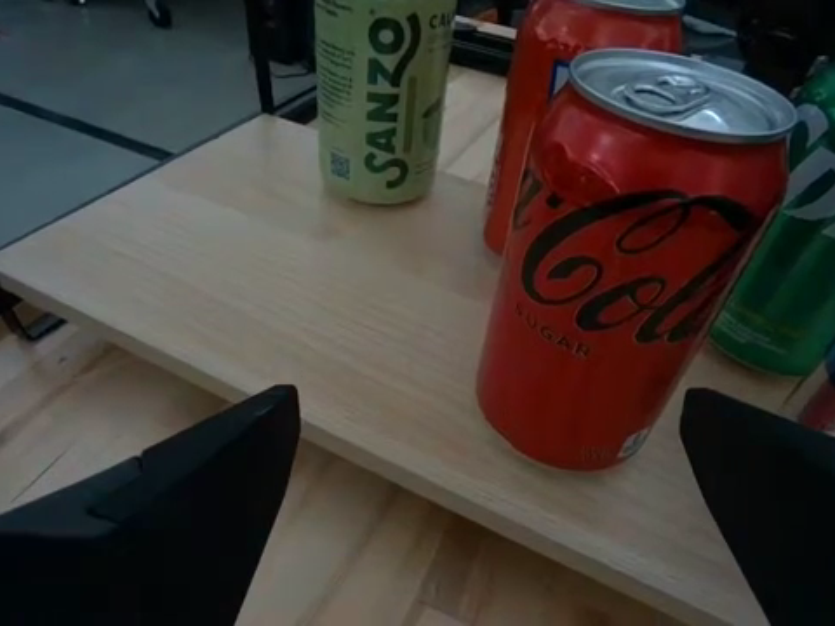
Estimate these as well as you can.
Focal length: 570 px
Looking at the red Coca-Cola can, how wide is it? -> 5.9cm
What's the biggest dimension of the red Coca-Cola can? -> 12.9cm
